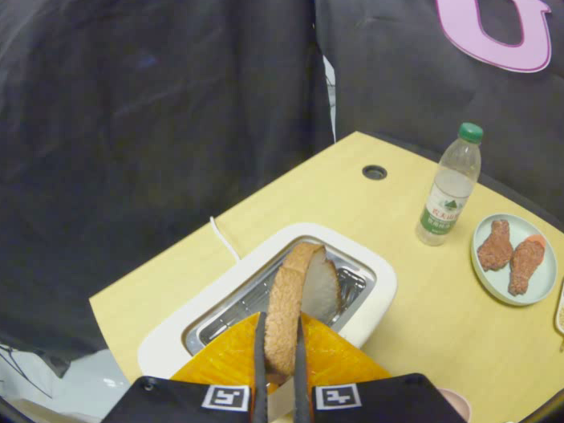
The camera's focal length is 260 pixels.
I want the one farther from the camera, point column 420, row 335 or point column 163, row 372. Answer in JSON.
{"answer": "point column 420, row 335"}

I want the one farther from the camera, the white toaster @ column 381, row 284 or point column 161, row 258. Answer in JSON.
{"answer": "point column 161, row 258"}

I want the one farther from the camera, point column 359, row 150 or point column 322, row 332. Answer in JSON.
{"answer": "point column 359, row 150"}

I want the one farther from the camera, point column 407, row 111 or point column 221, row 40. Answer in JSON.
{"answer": "point column 407, row 111"}

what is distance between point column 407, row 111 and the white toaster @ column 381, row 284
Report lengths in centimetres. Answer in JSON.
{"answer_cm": 62.0}

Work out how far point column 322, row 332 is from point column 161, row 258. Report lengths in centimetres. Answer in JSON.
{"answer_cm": 40.1}

